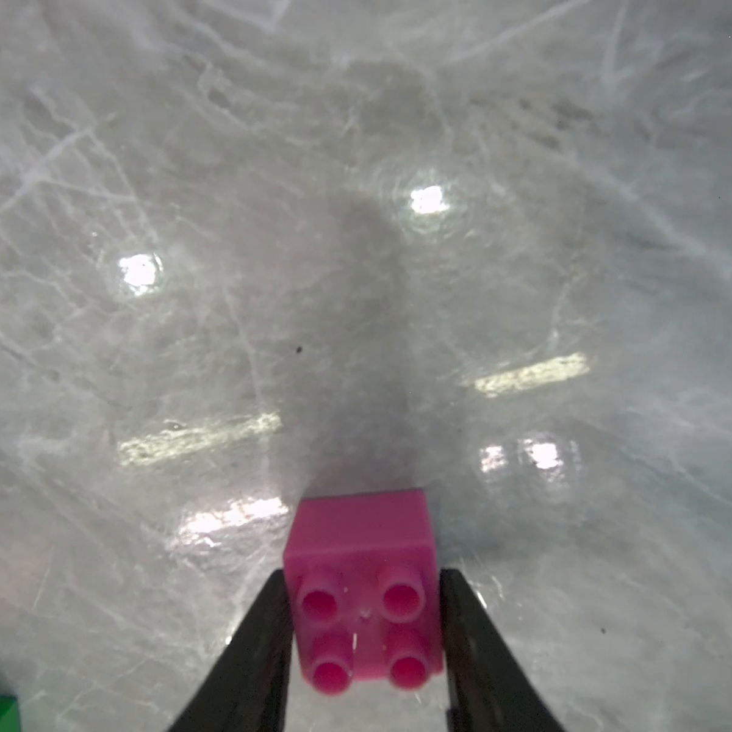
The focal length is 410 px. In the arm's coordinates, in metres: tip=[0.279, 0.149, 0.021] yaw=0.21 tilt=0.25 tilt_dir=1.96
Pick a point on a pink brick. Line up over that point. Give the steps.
Pink brick: pixel (358, 526)
Where the gripper would land: (370, 591)
Gap right in the image ≈ -0.003 m
Gap up in the image ≈ 0.017 m
Image right, in the arm's axes = (cos(yaw), sin(yaw)) = (cos(0.21), sin(0.21)) = (0.978, 0.208)
Image up, in the arm's axes = (-sin(yaw), cos(yaw)) = (-0.208, 0.978)
Move = gap right × image right + gap up × image up = -0.003 × (0.978, 0.208) + 0.017 × (-0.208, 0.978) = (-0.006, 0.016) m
Target = tip + move = (0.279, 0.149) + (-0.006, 0.016) = (0.273, 0.165) m
Distance to move = √((-0.006)² + 0.016²) = 0.017 m
Lined up to begin with (within 0.02 m)? 0.017 < 0.02, so yes
